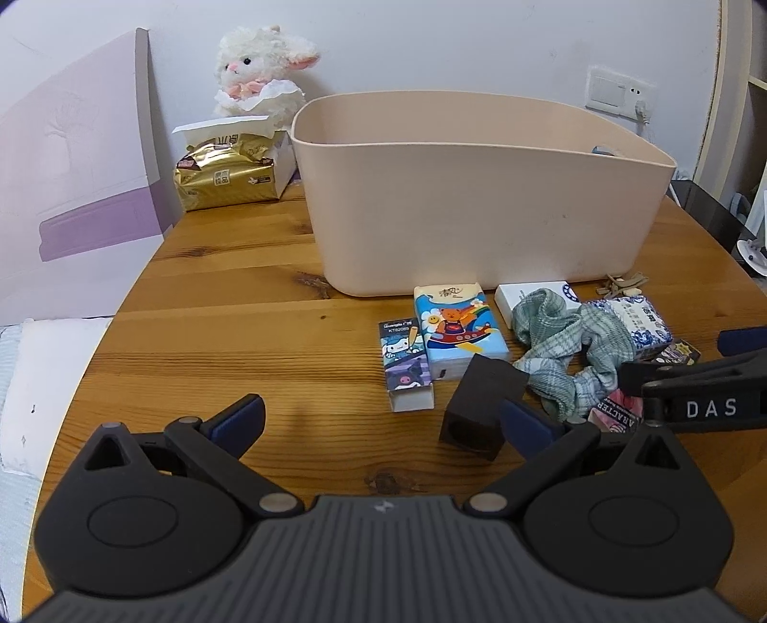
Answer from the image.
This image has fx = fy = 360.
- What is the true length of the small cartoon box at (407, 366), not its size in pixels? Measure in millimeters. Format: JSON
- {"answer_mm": 53}
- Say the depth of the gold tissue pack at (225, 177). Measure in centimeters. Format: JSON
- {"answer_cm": 36}
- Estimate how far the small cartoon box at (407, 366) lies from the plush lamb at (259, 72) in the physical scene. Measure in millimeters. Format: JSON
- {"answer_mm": 440}
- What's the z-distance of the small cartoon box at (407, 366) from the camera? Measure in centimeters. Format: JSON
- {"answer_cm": 19}
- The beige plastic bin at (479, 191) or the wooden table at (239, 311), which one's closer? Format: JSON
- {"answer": "beige plastic bin"}
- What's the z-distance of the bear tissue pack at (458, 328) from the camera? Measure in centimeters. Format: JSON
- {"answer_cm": 21}
